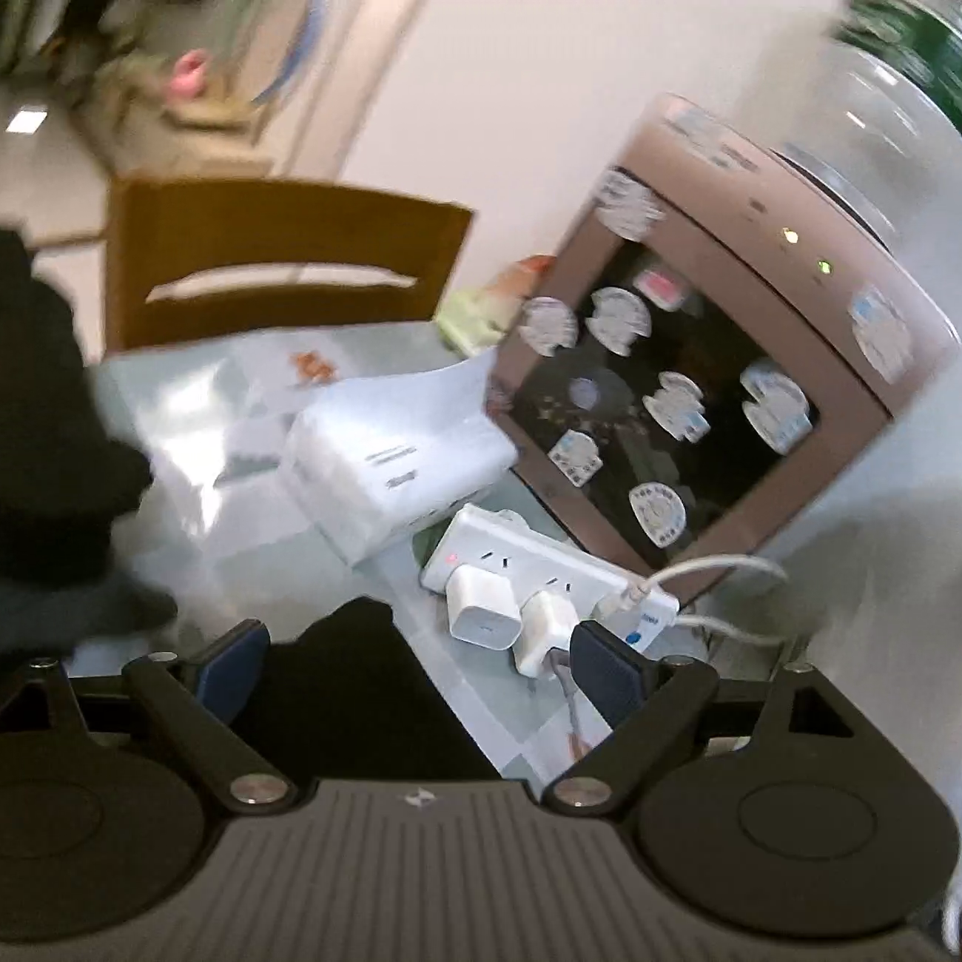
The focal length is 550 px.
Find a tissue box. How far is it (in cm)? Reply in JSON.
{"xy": [386, 456], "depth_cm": 33.3}
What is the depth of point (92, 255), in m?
1.655
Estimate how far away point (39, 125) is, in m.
2.304
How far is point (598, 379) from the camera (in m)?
0.404
